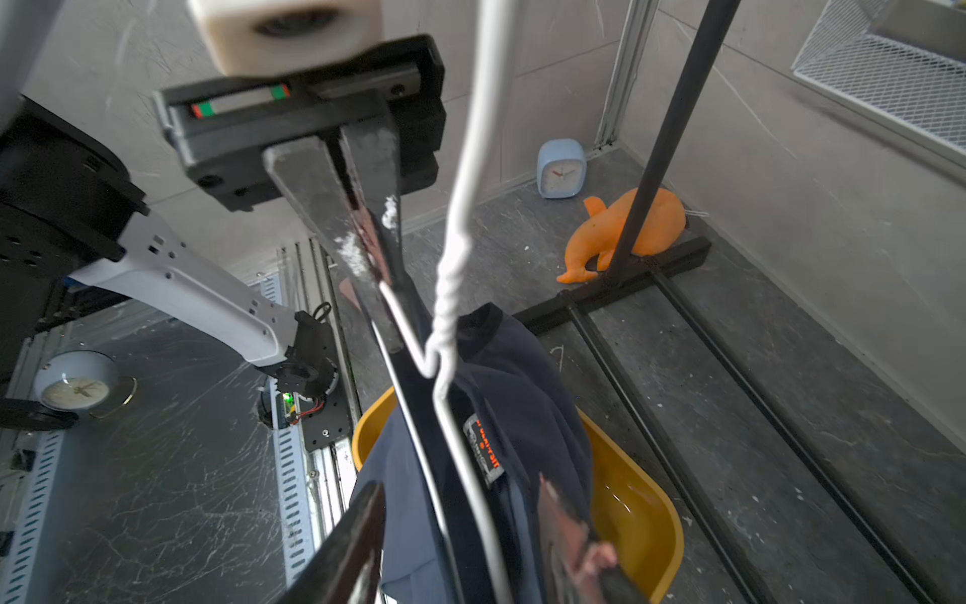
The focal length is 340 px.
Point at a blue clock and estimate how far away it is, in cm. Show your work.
Location: (562, 169)
Edge pixels: (536, 168), (586, 168)
Apparent span = 586 - 536 = 50 px
Real span ≈ 9.7 cm
Distance from the camera = focal length · real span / apparent span = 340 · 9.7 / 50 = 66.0 cm
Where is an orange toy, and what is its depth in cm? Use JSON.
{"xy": [661, 224], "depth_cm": 55.3}
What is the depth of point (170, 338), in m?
0.63
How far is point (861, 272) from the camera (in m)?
0.47
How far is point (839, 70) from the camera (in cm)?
36.0
